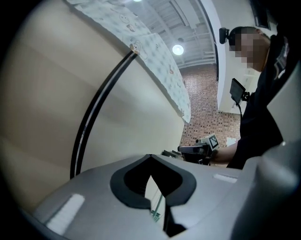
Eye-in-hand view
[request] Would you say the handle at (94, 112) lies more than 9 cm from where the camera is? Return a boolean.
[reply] True
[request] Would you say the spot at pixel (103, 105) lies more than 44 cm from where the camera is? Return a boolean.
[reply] False
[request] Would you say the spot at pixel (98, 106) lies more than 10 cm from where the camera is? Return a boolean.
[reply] True
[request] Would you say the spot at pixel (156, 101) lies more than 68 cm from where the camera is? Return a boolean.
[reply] False
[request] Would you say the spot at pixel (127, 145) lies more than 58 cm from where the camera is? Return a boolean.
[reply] False
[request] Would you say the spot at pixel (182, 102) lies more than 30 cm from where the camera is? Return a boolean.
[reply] True
